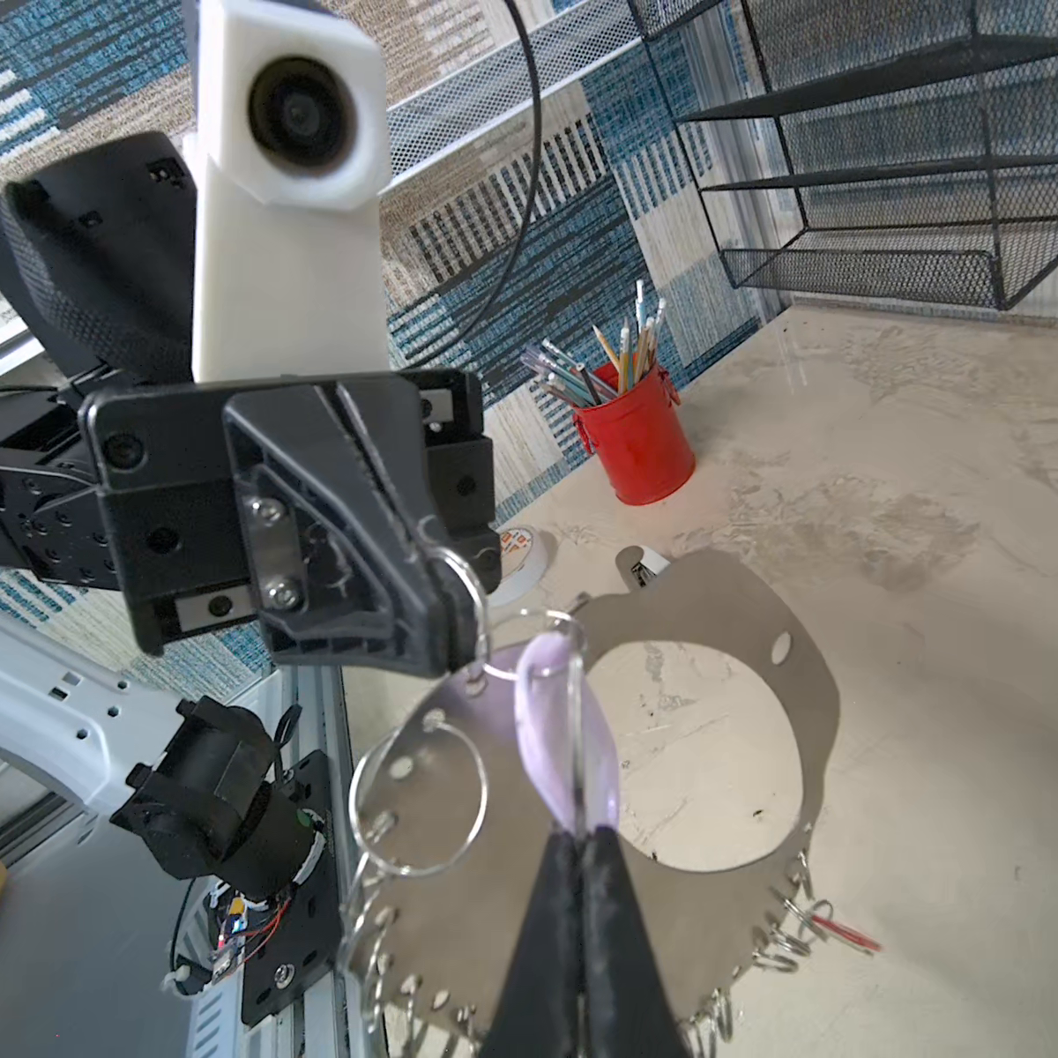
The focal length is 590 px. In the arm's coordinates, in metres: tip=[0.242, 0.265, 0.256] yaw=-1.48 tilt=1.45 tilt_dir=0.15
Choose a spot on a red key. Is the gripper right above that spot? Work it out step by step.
Red key: pixel (839, 931)
Going straight down, the gripper lands: below the picture
Offset right in the picture ≈ 0.019 m
Offset up in the picture ≈ 0.084 m
Picture right, in the arm's axes = (cos(yaw), sin(yaw)) = (cos(-1.48), sin(-1.48)) = (0.091, -0.996)
Picture up, in the arm's axes = (-sin(yaw), cos(yaw)) = (0.996, 0.091)
Move = offset right × picture right + offset up × picture up = 0.019 × (0.091, -0.996) + 0.084 × (0.996, 0.091) = (0.085, -0.011) m
Target = tip + move = (0.242, 0.265) + (0.085, -0.011) = (0.327, 0.254) m
Distance to move = √(0.085² + (-0.011)²) = 0.086 m
Lined up (within 0.02 m)? 0.086 ≥ 0.02, so no
